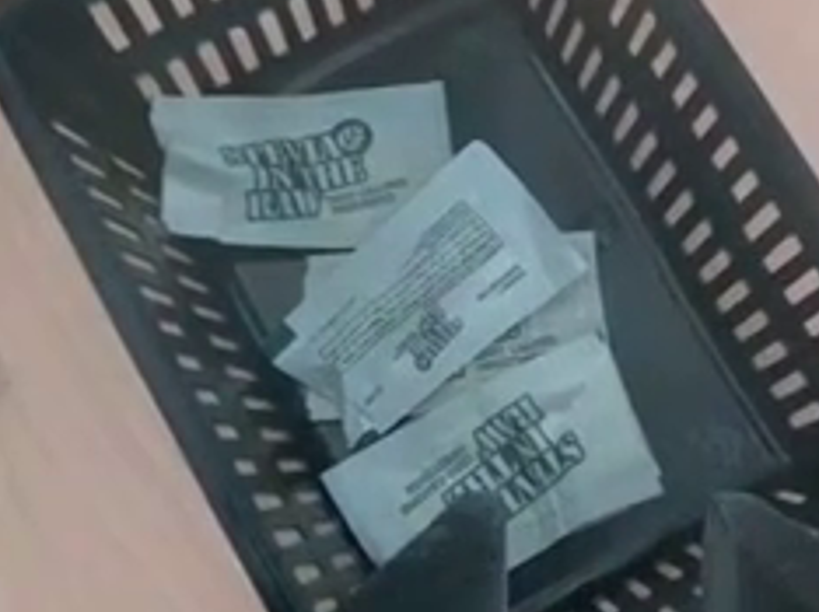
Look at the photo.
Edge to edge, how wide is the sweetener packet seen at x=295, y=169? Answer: roughly 0.032 m
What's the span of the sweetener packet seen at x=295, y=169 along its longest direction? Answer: roughly 0.057 m
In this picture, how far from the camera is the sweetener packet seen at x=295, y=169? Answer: roughly 0.238 m
